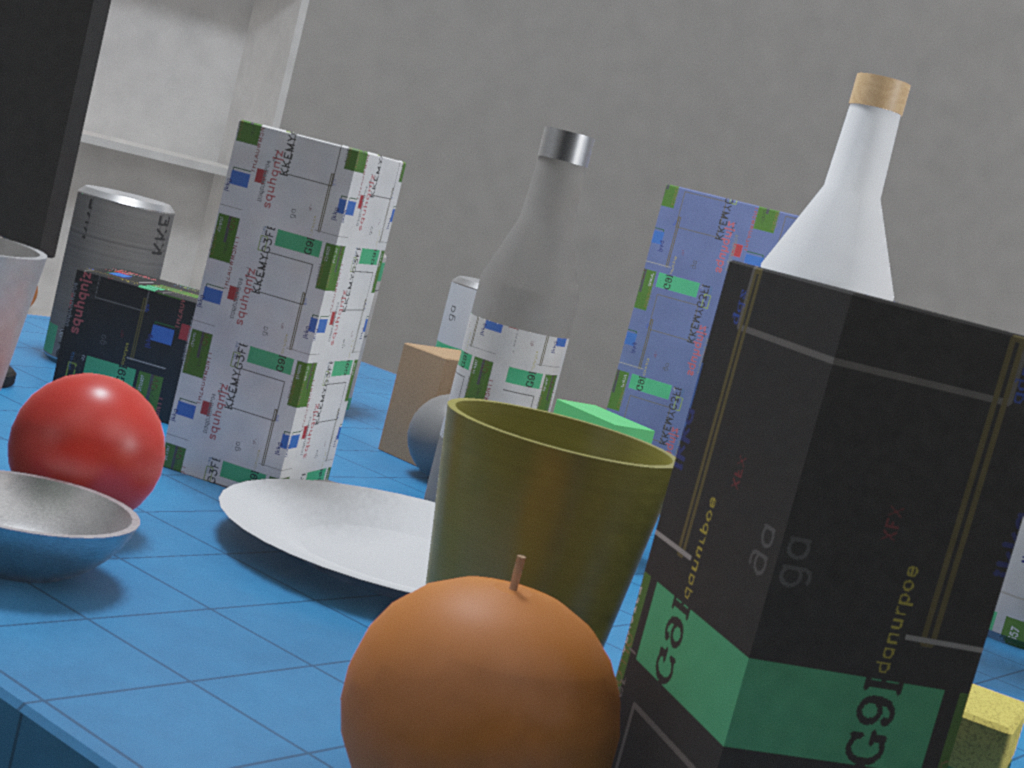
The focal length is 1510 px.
- distance from camera to the box seen at (281, 308)? No need to be exact.
- 79 centimetres
- Quick one: depth of the ball seen at (90, 437)? No need to be exact.
- 63 centimetres
- Does the point at (888, 626) lie farther from the camera than the bottle seen at (526, 292)?
- nope
- For my depth test, please say which of the point at (148, 463) and the point at (588, 5) is the farther object.
- the point at (588, 5)
- How far does the point at (200, 325) lie from the point of view of this shot? No need to be exact.
- 80 centimetres
- ok so the point at (837, 300) and the point at (236, 331), which one is further away from the camera in this shot
- the point at (236, 331)
